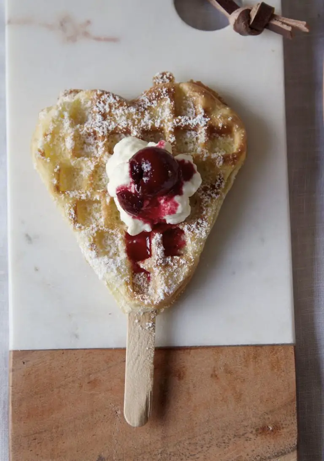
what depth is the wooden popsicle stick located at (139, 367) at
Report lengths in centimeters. Approx. 28.5 cm
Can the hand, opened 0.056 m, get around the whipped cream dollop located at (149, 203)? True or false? True
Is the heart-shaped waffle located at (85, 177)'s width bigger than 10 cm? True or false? False
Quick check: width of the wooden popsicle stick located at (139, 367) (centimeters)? Approx. 1.1 cm
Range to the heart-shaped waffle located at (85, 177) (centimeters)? Approx. 28.6 cm
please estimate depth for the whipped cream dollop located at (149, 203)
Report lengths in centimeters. Approx. 26.9 cm
